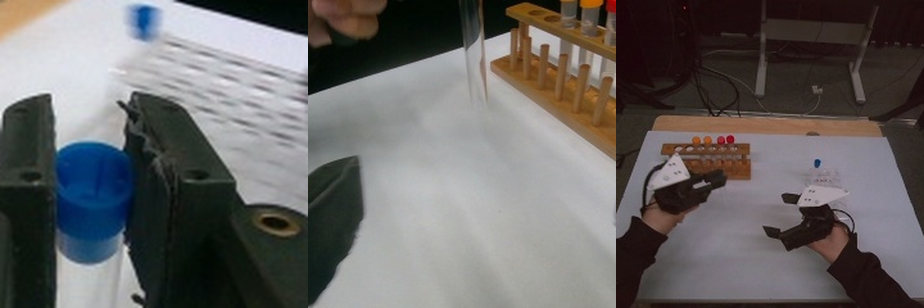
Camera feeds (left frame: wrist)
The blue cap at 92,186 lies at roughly 0.096 m from the camera.
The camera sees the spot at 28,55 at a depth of 0.514 m.
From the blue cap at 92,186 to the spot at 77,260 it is 0.014 m.
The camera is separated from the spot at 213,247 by 0.080 m.
